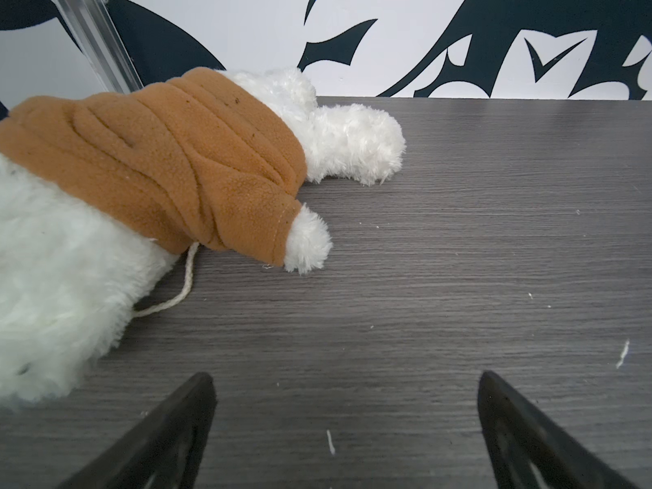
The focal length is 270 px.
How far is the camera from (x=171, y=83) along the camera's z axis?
7.28 inches

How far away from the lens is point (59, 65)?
0.357 m

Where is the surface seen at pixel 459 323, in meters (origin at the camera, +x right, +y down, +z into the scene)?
(0.089, 0.049, 0.179)

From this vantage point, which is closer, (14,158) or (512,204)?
(14,158)

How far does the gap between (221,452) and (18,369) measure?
0.089 m

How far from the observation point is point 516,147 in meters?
0.315

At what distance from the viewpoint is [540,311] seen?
183 millimetres

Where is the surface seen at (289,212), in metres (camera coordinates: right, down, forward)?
(-0.023, -0.019, 0.173)

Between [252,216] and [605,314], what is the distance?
9.70 inches

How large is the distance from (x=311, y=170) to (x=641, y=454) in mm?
252

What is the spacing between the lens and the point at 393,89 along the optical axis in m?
0.410

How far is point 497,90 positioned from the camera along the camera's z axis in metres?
0.410

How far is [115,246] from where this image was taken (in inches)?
5.53

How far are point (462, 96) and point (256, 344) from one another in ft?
1.474

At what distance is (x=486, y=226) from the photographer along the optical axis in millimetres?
233

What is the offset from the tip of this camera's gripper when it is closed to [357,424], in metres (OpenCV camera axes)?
(0.012, 0.042, 0.051)

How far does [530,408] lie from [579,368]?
0.133m

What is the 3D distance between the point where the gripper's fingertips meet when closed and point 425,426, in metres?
0.081

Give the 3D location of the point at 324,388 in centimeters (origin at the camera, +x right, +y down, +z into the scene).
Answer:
(0.0, 7.6, 15.8)

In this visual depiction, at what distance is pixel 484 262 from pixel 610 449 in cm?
11.5

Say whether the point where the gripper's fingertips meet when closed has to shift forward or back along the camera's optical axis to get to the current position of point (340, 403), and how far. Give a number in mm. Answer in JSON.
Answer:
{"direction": "forward", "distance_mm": 56}

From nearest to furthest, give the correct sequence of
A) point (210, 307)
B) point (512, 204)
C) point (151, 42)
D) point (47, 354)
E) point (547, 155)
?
1. point (47, 354)
2. point (210, 307)
3. point (512, 204)
4. point (547, 155)
5. point (151, 42)

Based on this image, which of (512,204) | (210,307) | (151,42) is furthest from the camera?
(151,42)

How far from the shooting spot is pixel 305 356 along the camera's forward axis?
16.9cm

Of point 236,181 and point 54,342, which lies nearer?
point 54,342

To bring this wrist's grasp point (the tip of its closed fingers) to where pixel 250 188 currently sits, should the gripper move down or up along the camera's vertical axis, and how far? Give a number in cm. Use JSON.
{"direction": "up", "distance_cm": 8.1}
